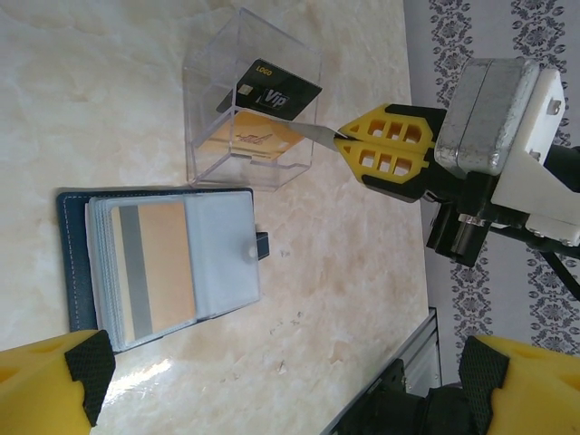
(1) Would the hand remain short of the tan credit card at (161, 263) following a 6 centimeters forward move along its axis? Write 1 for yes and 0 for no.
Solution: 1
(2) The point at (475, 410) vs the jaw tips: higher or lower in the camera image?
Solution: lower
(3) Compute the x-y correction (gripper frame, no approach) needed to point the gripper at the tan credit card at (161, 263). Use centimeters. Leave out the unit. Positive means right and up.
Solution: (-9, -6)
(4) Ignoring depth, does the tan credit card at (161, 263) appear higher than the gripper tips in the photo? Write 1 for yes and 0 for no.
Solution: 1
